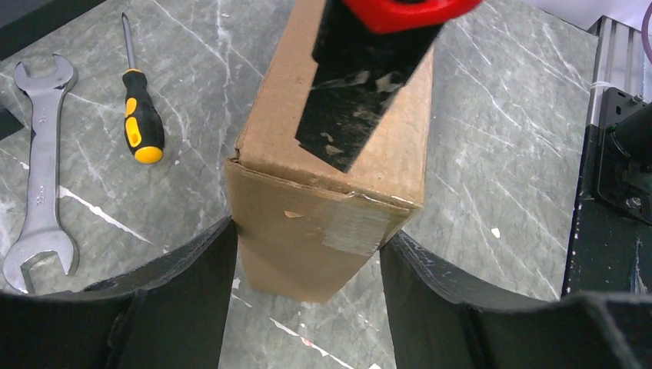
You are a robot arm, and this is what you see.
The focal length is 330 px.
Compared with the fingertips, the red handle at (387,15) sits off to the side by 1.5cm to the right.
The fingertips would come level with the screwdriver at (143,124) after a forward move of 13.1cm.
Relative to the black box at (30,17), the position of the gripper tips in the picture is lower.
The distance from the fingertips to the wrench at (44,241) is 22.0cm.
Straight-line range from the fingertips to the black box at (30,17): 37.0cm.
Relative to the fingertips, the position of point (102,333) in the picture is lower.
